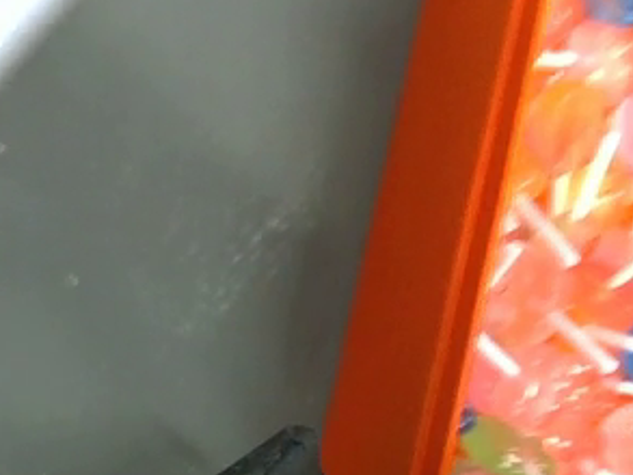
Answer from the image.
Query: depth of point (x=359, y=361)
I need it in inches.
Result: about 7.0 in
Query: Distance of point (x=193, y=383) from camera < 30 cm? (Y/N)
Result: Y
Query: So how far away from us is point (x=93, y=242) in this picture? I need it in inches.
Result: about 7.1 in
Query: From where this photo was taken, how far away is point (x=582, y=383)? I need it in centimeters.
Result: about 20.2 cm
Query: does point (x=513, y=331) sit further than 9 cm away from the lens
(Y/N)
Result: Y
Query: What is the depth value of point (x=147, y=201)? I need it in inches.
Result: about 7.3 in
